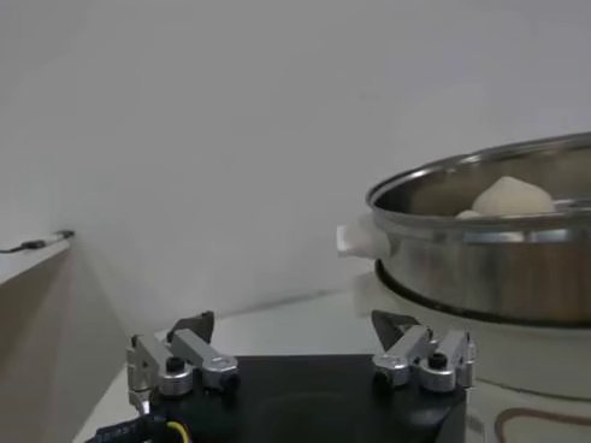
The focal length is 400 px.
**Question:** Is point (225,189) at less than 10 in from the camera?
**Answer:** no

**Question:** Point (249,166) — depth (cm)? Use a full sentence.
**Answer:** The estimated depth of point (249,166) from the camera is 67.2 cm.

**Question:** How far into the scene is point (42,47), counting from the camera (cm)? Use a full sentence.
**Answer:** The z-distance from the camera to point (42,47) is 62.2 cm.

